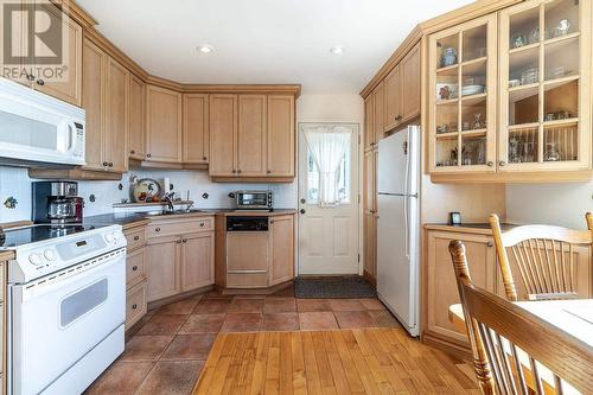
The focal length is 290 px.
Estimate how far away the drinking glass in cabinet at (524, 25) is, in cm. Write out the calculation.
Edge pixels: (524, 10), (524, 46)
True span: about 23.8 cm
Apparent span = 46 - 10 = 36 px
Distance from the camera = focal length * true span / apparent span = 290 * 23.8 / 36 = 191.7 cm
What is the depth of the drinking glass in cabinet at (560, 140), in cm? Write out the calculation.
Edge pixels: (560, 125), (560, 161)
True span: about 23.3 cm
Apparent span = 161 - 125 = 36 px
Distance from the camera = focal length * true span / apparent span = 290 * 23.3 / 36 = 187.7 cm
